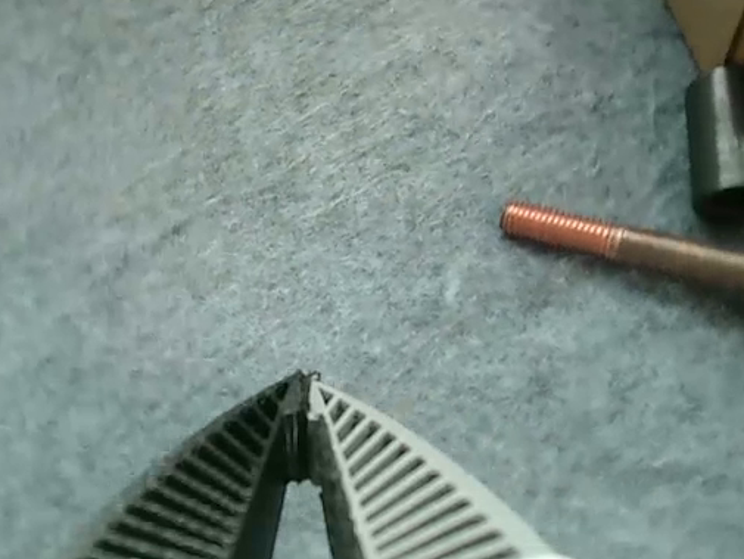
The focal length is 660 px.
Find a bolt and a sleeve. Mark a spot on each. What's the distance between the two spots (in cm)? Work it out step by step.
Bolt: pixel (654, 248), depth ~ 15.5 cm
Sleeve: pixel (732, 139), depth ~ 15.5 cm
Difference across the image ~ 3.1 cm
Depth difference = 15.5 - 15.5 = 0.0 cm
Distance = sqrt(difference across the image**2 + depth difference**2) = sqrt(3.1**2 + 0.0**2) = 3.1 cm
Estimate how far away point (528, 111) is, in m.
0.189
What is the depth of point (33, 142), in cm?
24.2
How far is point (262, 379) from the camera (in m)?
0.181
